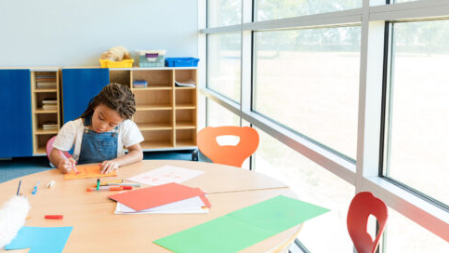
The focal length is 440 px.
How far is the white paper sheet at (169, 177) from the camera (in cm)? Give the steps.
Edge pixels: (126, 180), (203, 173)
True span across the view ≈ 37.8 cm
Span in the image = √((203 − 126)² + (180 − 173)²) = 77 px
Distance from the camera = focal length × true span / span in the image = 440 × 37.8 / 77 = 216.0 cm
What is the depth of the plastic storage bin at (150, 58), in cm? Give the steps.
Edge pixels: (137, 59), (165, 58)
True span across the view ≈ 31.8 cm
Span in the image = √((165 − 137)² + (59 − 58)²) = 28 px
Distance from the camera = focal length × true span / span in the image = 440 × 31.8 / 28 = 499.7 cm
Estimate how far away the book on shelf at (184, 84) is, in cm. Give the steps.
Edge pixels: (174, 83), (195, 84)
True span across the view ≈ 25.3 cm
Span in the image = √((195 − 174)² + (84 − 83)²) = 21 px
Distance from the camera = focal length × true span / span in the image = 440 × 25.3 / 21 = 530.1 cm
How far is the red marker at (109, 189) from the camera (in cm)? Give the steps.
Edge pixels: (86, 189), (132, 188)
True span across the view ≈ 20.5 cm
Span in the image = √((132 − 86)² + (189 − 188)²) = 46 px
Distance from the camera = focal length × true span / span in the image = 440 × 20.5 / 46 = 196.1 cm
